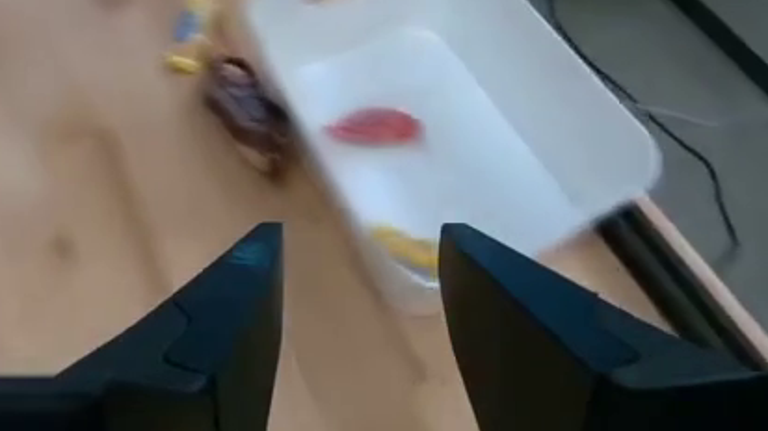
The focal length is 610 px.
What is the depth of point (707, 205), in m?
1.28
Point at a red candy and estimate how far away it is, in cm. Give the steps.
Pixel: (378, 127)
Endpoints: (328, 126), (421, 126)
Size in pixels = 421 − 328 = 93 px
Physical size ≈ 5.6 cm
Distance = focal length × physical size ÷ size in pixels = 610 × 5.6 ÷ 93 = 36.7 cm
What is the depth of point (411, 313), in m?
0.31
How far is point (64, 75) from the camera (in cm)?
40.0
